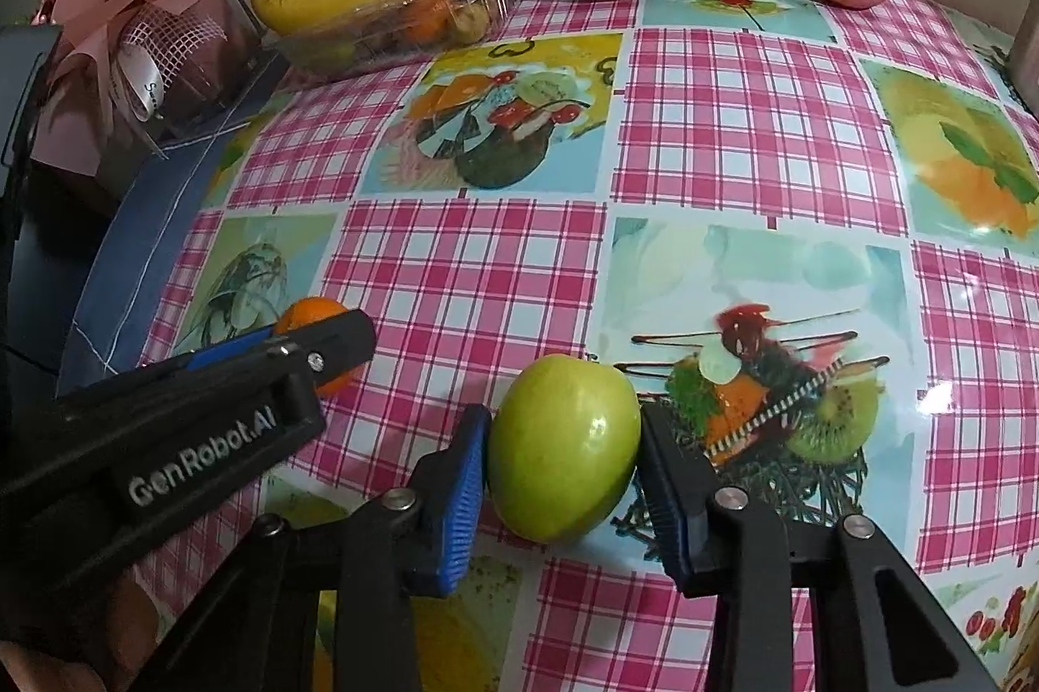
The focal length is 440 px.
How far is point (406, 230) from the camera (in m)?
0.178
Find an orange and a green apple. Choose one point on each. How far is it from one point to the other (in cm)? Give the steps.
Orange: at (310, 303), depth ≈ 14.1 cm
Green apple: at (566, 426), depth ≈ 9.8 cm
Gap across the image ≈ 9.5 cm
Depth gap = 14.1 - 9.8 = 4.3 cm
Total distance = sqrt(gap across the image^2 + depth gap^2) = sqrt(9.5^2 + 4.3^2) = 10.4 cm
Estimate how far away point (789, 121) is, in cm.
16.1
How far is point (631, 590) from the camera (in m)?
0.110
